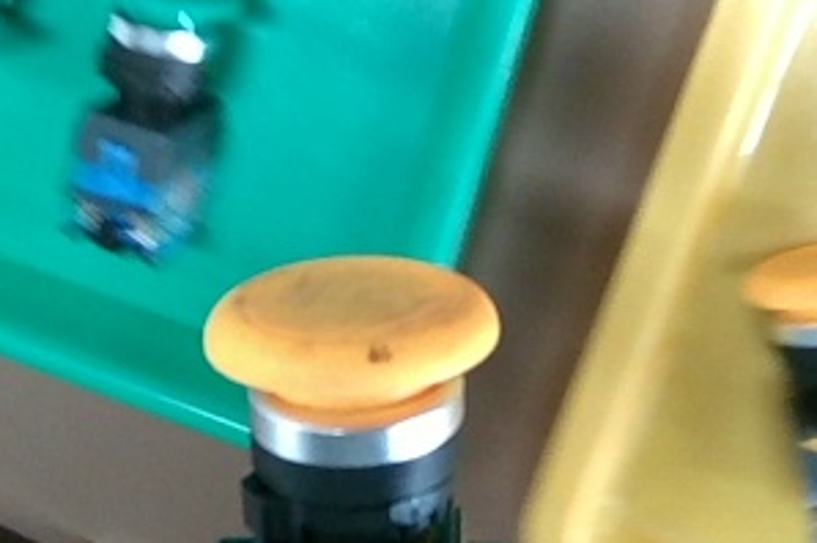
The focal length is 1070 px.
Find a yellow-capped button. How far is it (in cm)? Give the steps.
Location: (344, 330)
Edges: (204, 345), (496, 322)
Size in the image = sqrt((496 - 204)^2 + (345 - 322)^2) = 293 px
True size ≈ 3.9 cm
Depth = focal length * true size / size in the image = 1070 * 3.9 / 293 = 14.2 cm
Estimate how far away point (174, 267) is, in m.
0.331
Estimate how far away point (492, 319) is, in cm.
14.6
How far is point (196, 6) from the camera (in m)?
0.294
